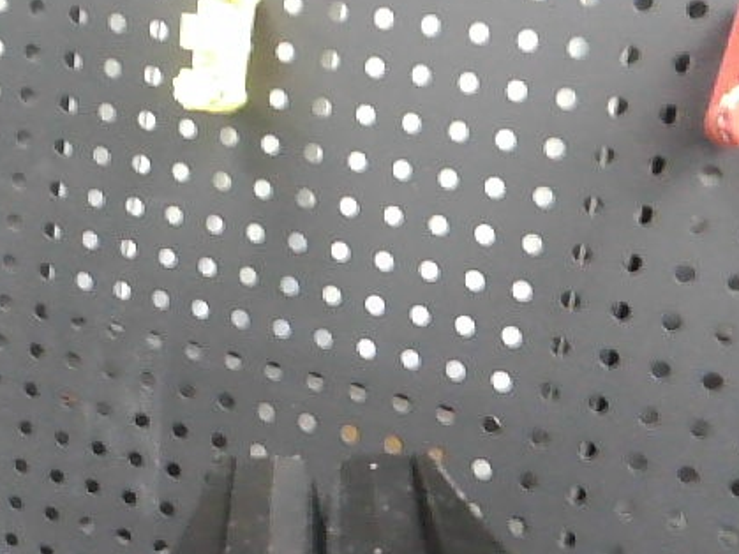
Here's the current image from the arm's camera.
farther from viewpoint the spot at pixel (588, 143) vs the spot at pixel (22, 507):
the spot at pixel (22, 507)
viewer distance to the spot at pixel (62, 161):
330 millimetres
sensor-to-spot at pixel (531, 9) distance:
295 millimetres
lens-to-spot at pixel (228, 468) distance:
107 millimetres
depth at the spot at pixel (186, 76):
287 millimetres
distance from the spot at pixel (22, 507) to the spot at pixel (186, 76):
194 millimetres
